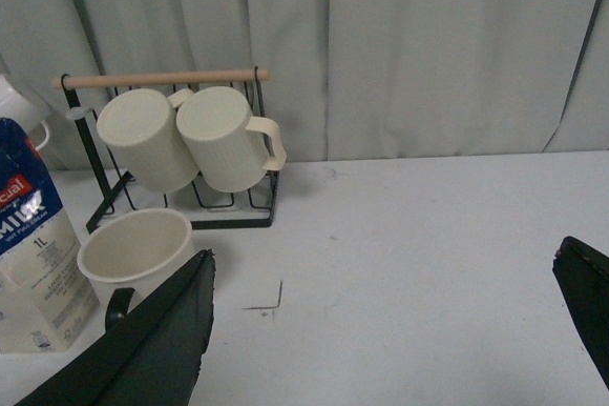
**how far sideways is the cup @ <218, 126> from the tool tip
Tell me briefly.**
That's 0.123 m left.

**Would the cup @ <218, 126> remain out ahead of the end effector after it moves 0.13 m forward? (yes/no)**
Yes.

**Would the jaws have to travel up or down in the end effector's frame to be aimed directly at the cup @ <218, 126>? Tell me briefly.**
The gripper should go down.

